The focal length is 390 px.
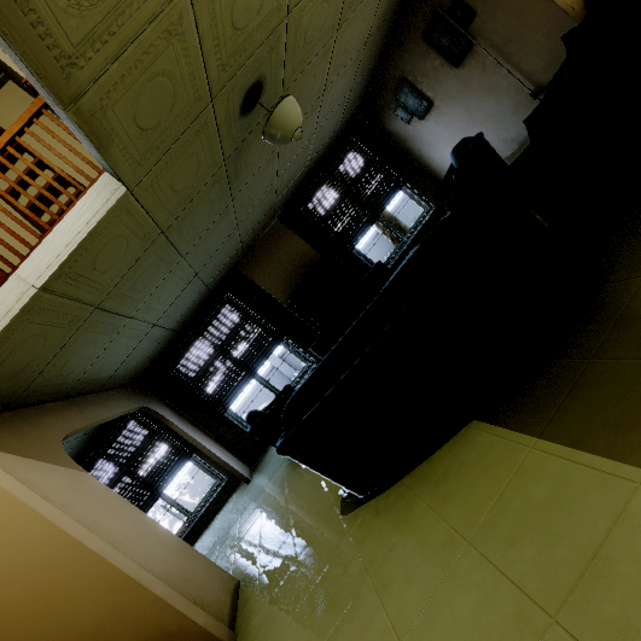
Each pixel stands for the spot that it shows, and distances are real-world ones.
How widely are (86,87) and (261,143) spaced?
2.86 metres

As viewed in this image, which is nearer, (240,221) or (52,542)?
(52,542)

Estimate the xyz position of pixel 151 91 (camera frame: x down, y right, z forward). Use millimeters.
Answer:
(-1462, -1089, 2547)

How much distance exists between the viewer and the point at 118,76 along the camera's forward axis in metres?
2.24

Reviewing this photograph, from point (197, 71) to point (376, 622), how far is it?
3.55 meters

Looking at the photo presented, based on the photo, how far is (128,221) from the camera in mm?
3311

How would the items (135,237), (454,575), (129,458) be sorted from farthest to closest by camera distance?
(129,458)
(135,237)
(454,575)

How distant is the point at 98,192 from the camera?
9.70 ft

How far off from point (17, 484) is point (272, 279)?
573cm

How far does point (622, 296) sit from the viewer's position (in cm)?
192

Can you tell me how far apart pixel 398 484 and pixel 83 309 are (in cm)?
321

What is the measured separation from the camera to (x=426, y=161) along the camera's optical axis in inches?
337

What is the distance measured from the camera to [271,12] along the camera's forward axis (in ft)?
10.4

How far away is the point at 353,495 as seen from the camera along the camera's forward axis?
2897mm

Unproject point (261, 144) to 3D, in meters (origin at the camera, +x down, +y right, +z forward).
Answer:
(-2.11, -0.72, 4.79)

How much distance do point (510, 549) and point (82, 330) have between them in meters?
4.05

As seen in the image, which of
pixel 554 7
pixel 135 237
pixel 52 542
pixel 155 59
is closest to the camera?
pixel 155 59

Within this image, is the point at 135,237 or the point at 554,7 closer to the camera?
the point at 135,237

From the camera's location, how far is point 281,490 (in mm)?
4674

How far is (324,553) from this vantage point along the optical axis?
264 centimetres

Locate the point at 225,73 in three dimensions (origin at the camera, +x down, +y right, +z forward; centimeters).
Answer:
(-194, -76, 314)

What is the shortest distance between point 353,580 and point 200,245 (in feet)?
14.5

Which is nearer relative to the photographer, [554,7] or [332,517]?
[332,517]
